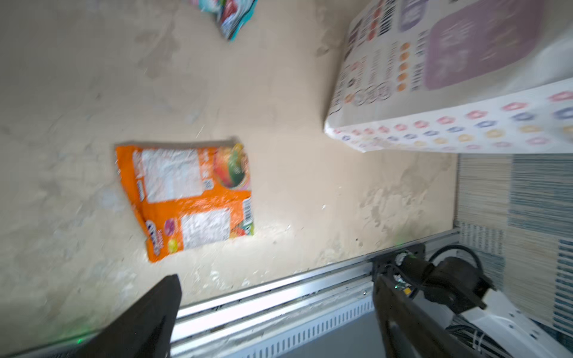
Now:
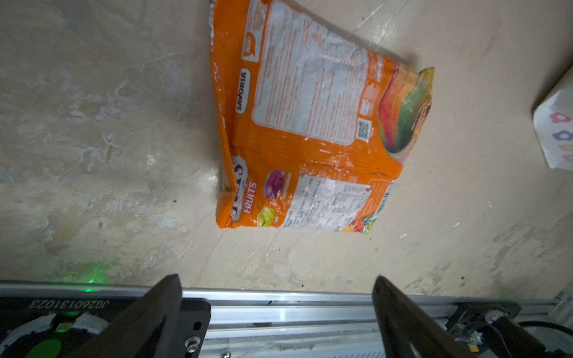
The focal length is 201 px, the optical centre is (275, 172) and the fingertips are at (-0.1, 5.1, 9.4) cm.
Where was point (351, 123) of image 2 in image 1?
[198, 184]
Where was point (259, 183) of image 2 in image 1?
[162, 229]
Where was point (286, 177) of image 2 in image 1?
[174, 221]
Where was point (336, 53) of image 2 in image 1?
[179, 158]
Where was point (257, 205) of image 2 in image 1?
[165, 241]
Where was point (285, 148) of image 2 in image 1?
[168, 208]
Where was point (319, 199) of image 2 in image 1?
[199, 225]
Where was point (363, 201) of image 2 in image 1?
[229, 216]
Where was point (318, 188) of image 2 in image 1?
[194, 219]
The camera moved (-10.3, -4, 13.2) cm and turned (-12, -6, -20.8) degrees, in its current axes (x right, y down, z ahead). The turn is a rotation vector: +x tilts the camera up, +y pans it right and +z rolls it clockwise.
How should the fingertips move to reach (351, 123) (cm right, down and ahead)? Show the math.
In image 1: (198, 184)
Lens distortion: small
With the camera's turn undone = (198, 184) rotated by (12, 6, 20.8) degrees = (228, 119)
Shift in x = 228 - 351 = -123 px
Pixels from centre = 228 - 275 = -47 px
Depth = (focal length · move right - pixels from centre · move ahead) / shift = (201 · (-10.3) - (-47) · 13.2) / (-123) = (-2070.3 - (-620.4)) / (-123) = -1449.9 / (-123) = 11.8 cm
Right of the camera ≈ 4.5 cm
Down from the camera ≈ -2.7 cm
From the fingertips = (right, down, depth) - fingertips = (4.5, -2.7, 11.8) - (-0.1, 5.1, 9.4) = (4.6, -7.8, 2.4) cm
Between the fingers? no
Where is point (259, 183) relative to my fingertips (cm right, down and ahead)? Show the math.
In image 1: (162, 229)
Lens distortion: small
With the camera's turn undone = (162, 229) rotated by (12, 6, 20.8) degrees = (185, 148)
Shift in x = 185 - 259 = -74 px
Pixels from centre = 185 - 275 = -90 px
Depth = (focal length · move right - pixels from centre · move ahead) / shift = (201 · (-10.3) - (-90) · 13.2) / (-74) = (-2070.3 - (-1188)) / (-74) = -882.3 / (-74) = 11.9 cm
Right of the camera = (x - centre x) · depth / focal length = (259 - 275) · 11.9 / 201 = -0.9 cm
Down from the camera = (y - centre y) · depth / focal length = (183 - 172) · 11.9 / 201 = 0.7 cm
From the fingertips = (right, down, depth) - fingertips = (-0.9, 0.7, 11.9) - (-0.1, 5.1, 9.4) = (-0.8, -4.4, 2.5) cm
Between the fingers? no
